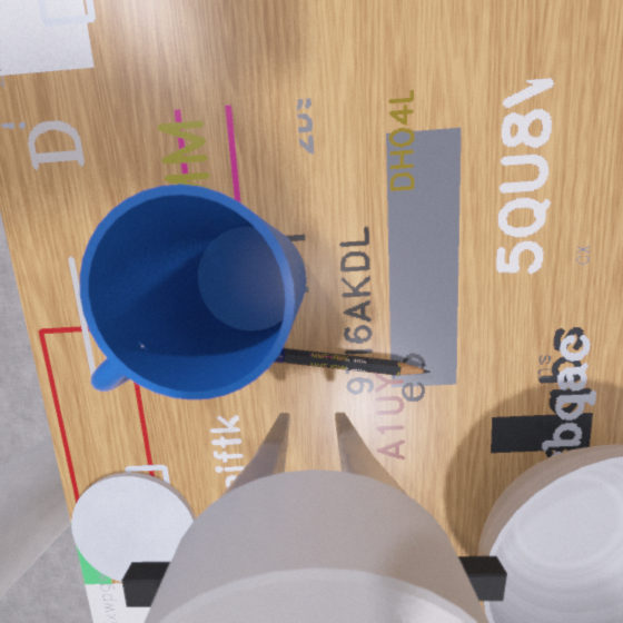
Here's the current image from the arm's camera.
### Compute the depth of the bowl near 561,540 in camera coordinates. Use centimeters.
21.1 cm

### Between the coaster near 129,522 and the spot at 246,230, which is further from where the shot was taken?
The coaster near 129,522

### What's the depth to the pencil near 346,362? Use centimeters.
18.7 cm

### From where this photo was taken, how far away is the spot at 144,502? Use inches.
8.4 in

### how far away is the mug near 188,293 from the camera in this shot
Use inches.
6.7 in

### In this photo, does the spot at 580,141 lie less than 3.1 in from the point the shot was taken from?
Nope

